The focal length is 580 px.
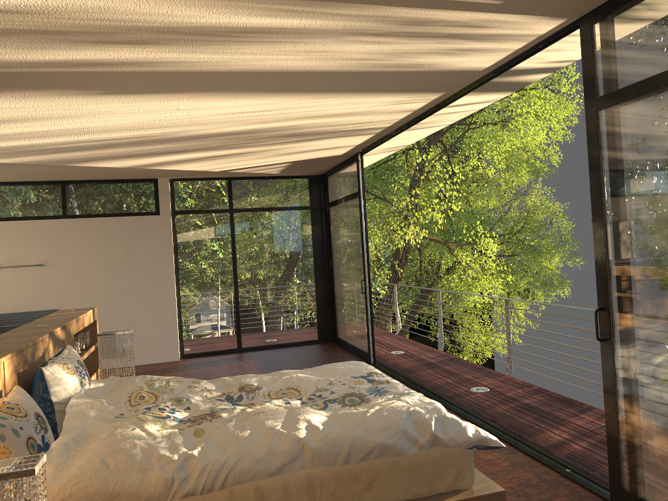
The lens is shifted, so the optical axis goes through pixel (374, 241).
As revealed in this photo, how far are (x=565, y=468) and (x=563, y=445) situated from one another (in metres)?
0.37

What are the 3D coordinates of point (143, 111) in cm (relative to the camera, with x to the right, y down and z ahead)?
(-119, -67, 297)

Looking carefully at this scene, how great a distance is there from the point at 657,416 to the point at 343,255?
5.41m

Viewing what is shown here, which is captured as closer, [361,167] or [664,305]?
[664,305]

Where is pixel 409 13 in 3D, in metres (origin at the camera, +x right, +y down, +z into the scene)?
(0.14, -0.93, 2.34)

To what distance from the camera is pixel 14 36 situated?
178cm

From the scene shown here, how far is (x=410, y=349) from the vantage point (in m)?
7.49

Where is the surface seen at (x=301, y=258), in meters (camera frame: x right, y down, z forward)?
(-1.07, 0.25, 8.46)

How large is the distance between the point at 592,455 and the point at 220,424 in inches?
90.7

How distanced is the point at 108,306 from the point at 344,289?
3.09 m

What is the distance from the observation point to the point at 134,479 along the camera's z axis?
2.21 metres

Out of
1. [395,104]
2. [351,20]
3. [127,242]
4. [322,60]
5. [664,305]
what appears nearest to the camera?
[351,20]

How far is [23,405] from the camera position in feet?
7.96

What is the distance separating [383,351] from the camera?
751 cm

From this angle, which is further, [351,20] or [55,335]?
[55,335]

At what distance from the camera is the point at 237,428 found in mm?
2552

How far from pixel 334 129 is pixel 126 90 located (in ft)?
7.81

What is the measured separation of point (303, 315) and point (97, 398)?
5432mm

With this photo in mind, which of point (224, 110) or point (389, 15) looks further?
point (224, 110)

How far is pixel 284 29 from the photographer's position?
2.21m

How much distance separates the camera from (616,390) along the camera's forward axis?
112 inches

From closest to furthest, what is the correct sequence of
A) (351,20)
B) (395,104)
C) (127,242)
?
1. (351,20)
2. (395,104)
3. (127,242)

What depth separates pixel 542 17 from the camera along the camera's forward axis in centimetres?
280
